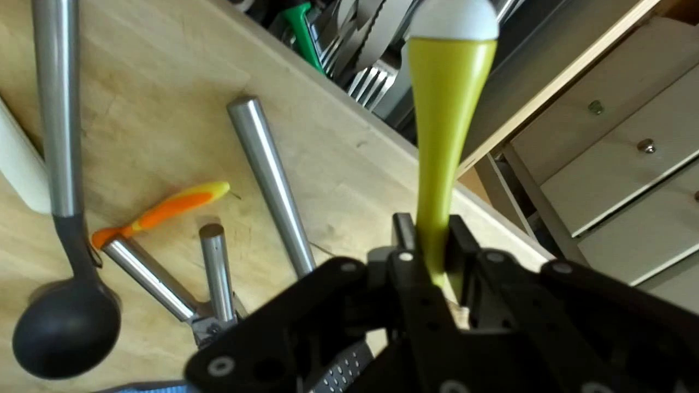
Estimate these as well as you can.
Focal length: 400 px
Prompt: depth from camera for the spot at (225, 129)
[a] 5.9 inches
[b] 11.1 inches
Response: b

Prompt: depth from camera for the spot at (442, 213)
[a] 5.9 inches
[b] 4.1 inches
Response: a

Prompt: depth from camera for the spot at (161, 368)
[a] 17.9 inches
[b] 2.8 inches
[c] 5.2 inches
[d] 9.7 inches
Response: a

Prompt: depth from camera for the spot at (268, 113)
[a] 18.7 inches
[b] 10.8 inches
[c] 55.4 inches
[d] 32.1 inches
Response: b

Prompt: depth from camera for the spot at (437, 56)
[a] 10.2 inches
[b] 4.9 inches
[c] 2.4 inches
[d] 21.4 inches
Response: b

